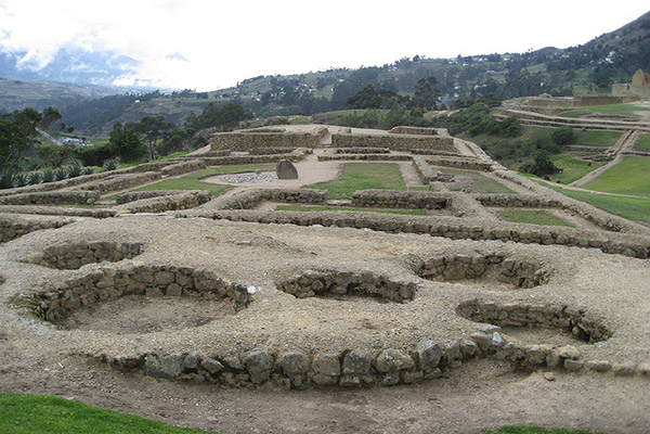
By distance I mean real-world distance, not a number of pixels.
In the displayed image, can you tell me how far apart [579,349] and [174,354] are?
16.2 ft

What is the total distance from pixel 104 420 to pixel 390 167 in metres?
22.2

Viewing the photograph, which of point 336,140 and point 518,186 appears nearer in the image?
point 518,186

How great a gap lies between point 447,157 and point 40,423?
25.5 meters

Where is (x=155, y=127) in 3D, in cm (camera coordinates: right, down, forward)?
(-2247, -1185, 6425)

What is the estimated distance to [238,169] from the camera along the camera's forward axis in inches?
1005

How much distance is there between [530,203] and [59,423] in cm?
1534

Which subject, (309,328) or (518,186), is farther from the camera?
(518,186)

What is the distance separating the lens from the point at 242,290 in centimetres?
777

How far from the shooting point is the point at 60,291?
7.91m

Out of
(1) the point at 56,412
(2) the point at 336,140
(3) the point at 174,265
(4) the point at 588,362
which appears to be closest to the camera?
(1) the point at 56,412

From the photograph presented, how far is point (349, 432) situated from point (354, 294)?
11.5 feet

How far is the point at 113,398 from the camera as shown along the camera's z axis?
5301mm

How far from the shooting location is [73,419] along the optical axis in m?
4.66

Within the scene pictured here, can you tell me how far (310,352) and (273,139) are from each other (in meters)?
30.0

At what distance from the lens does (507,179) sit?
894 inches

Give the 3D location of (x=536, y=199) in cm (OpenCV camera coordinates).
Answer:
(715, -60, 1636)

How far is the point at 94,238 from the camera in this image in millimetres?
10273

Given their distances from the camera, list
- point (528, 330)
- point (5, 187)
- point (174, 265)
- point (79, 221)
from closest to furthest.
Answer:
point (528, 330)
point (174, 265)
point (79, 221)
point (5, 187)

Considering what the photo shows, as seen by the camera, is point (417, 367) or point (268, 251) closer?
point (417, 367)

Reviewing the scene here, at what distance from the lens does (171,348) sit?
19.3 ft

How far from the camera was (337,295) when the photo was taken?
332 inches

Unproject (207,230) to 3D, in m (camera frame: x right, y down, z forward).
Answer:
(-2.64, 0.30, 10.91)
